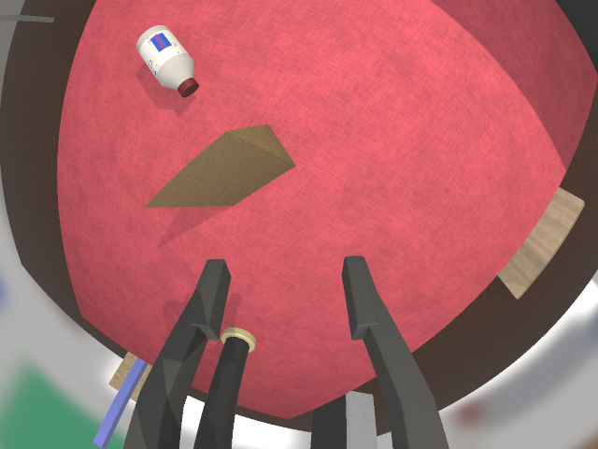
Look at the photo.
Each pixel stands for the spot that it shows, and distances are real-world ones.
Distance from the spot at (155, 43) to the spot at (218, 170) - 23cm
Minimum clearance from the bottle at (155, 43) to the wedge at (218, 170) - 11cm
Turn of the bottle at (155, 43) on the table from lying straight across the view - 55°
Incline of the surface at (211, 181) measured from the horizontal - 65°
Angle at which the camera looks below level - 63°
